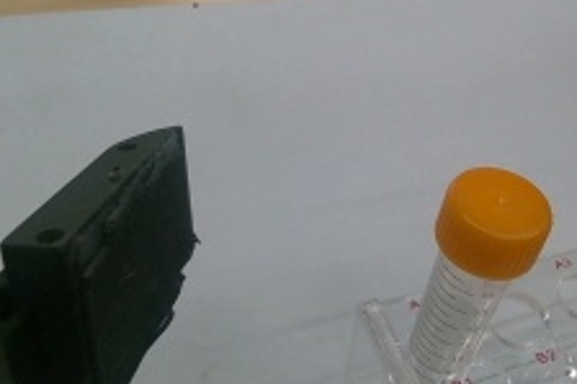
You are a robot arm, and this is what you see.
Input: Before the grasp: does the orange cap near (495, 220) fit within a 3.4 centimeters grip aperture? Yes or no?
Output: yes
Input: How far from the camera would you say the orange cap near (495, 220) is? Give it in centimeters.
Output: 10.3 centimeters
